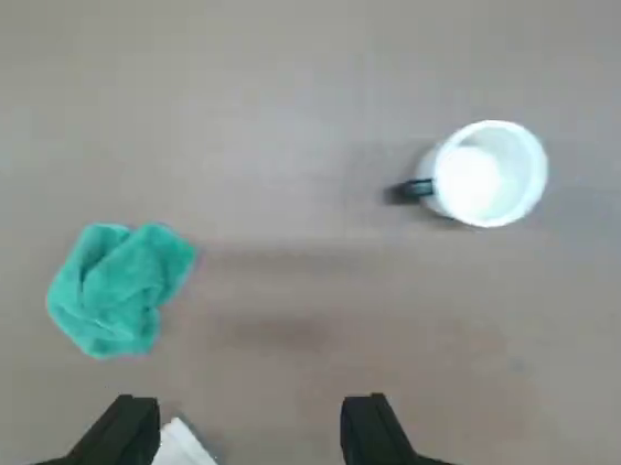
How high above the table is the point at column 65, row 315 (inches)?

2.5 inches

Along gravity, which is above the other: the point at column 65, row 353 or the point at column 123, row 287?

the point at column 123, row 287

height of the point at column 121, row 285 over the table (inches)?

2.0 inches

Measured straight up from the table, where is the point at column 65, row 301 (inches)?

2.9 inches

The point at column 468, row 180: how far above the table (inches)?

0.6 inches

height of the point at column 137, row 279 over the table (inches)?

1.6 inches

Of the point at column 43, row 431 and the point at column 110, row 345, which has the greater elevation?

the point at column 110, row 345

